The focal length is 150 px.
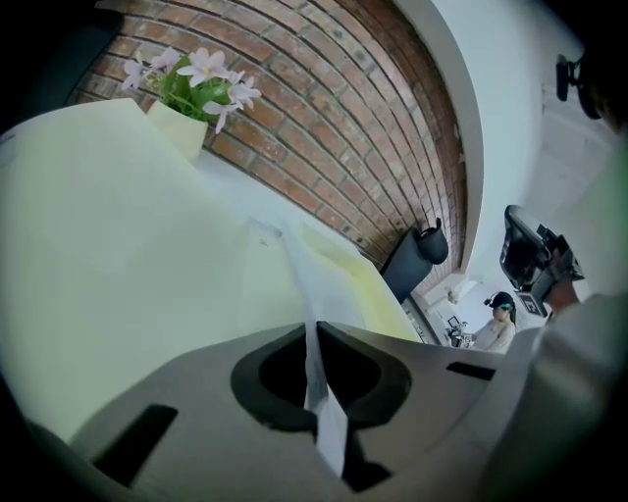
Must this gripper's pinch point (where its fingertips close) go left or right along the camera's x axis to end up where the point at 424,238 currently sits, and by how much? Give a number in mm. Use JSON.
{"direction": "right", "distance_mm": 524}

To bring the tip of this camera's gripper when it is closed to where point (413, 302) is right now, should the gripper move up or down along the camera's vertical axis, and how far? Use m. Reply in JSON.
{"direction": "down", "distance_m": 0.300}

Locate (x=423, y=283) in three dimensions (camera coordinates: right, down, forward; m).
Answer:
(1.217, 0.371, 1.385)

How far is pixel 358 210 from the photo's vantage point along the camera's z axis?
54.1 centimetres

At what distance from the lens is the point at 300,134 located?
0.33m

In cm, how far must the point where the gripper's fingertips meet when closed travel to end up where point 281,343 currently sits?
4.5

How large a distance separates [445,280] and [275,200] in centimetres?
233.4

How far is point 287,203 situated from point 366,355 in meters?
0.43

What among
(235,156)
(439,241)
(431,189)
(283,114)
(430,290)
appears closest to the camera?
(283,114)

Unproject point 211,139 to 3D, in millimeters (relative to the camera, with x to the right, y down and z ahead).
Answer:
(-252, -276, 274)

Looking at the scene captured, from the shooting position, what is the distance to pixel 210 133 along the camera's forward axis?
0.869ft

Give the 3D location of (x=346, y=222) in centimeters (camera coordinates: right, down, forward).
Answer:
(13.4, -11.1, 56.7)

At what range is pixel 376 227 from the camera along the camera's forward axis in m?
0.63

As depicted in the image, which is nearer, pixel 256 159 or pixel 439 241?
pixel 256 159

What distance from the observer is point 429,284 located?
4.947ft

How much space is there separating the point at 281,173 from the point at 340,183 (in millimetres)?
193

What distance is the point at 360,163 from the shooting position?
0.42 metres

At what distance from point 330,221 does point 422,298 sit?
1859 mm

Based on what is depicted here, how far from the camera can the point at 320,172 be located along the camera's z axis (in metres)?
0.41

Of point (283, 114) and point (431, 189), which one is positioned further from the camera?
point (431, 189)

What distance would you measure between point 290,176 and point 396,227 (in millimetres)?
557

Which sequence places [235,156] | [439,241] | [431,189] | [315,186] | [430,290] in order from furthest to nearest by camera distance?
[430,290], [439,241], [431,189], [315,186], [235,156]

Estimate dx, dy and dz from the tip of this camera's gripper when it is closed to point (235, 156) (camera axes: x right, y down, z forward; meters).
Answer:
(-0.207, -0.298, 0.212)

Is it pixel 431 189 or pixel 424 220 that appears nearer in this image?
pixel 431 189

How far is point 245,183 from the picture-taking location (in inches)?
12.62

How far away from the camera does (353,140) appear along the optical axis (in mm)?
366

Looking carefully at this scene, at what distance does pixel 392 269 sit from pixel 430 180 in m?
0.44
